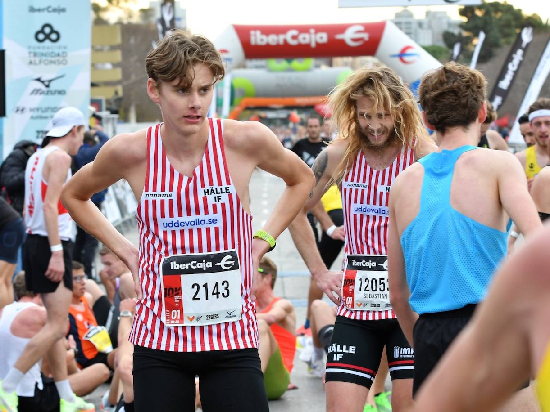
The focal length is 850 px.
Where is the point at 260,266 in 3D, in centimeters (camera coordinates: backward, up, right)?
(-658, -47, -12)

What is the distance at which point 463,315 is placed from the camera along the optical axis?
299 cm

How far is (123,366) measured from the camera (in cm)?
523

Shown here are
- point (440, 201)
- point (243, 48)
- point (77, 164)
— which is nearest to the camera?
point (440, 201)

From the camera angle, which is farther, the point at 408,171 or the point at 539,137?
the point at 539,137

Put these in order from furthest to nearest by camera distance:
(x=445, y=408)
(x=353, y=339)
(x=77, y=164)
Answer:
(x=77, y=164) → (x=353, y=339) → (x=445, y=408)

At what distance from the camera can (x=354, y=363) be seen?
12.3ft

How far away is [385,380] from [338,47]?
1234cm

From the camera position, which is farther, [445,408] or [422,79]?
[422,79]

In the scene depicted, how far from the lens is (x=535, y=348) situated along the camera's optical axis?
1.14m

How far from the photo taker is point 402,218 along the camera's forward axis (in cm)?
310

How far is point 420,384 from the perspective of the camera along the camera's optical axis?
310cm

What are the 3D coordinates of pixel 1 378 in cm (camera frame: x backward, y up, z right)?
(-597, -122, -193)

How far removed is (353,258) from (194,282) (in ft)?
3.81

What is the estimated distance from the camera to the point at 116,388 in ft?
19.0

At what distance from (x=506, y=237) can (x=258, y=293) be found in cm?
348

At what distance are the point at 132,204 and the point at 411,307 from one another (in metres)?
14.7

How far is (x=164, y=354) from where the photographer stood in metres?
3.02

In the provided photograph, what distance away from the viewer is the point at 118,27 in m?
52.4

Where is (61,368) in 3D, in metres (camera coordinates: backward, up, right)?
(-5.96, -1.14, -1.50)

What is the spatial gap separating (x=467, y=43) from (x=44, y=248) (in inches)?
2107

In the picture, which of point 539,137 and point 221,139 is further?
point 539,137

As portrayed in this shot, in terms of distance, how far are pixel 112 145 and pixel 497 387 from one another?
2.22 m
